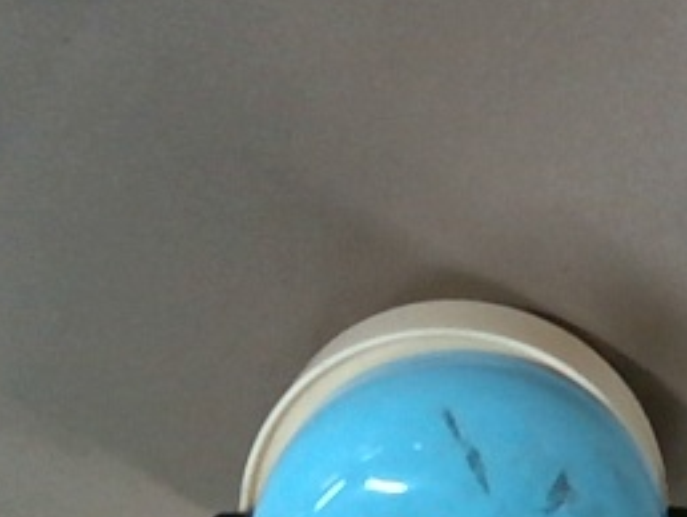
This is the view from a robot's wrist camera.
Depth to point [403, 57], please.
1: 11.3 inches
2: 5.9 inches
2: 5.9 inches

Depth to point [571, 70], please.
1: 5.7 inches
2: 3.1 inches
1: 5.7 inches

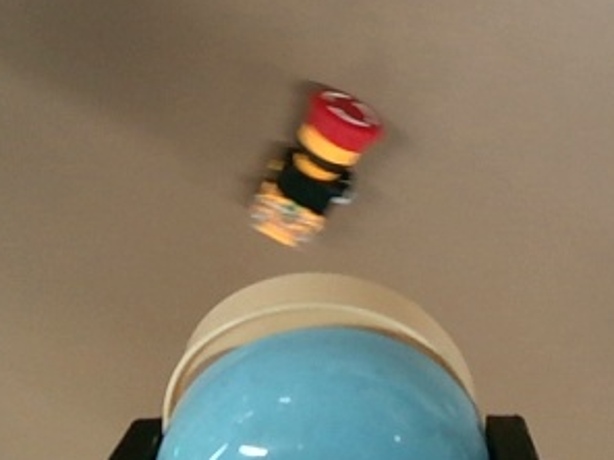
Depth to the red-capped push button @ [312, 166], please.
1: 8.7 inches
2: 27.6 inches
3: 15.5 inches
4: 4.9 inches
3: 15.5 inches

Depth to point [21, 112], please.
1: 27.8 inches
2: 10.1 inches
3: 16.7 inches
3: 16.7 inches

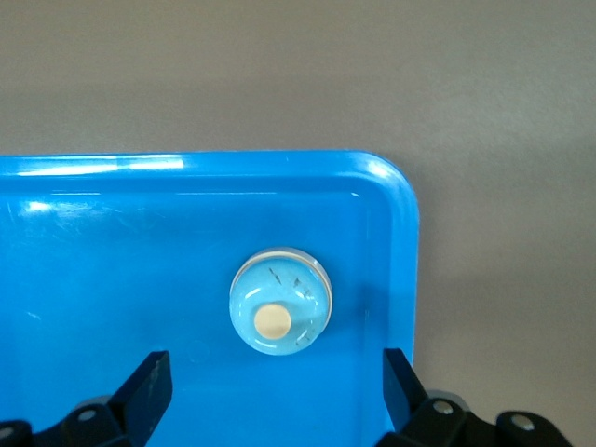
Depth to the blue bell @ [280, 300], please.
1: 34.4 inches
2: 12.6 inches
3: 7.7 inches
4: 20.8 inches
3: 7.7 inches

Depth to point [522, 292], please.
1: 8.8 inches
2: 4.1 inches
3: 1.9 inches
1: 8.8 inches

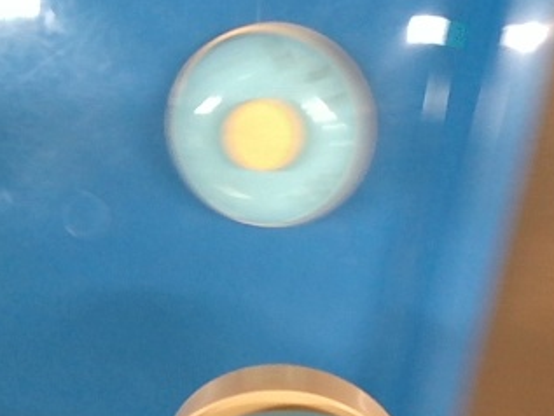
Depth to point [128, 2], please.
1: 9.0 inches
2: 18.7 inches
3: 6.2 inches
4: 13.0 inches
1: 9.0 inches

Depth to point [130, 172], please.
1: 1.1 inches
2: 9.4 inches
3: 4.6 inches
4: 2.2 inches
2: 9.4 inches

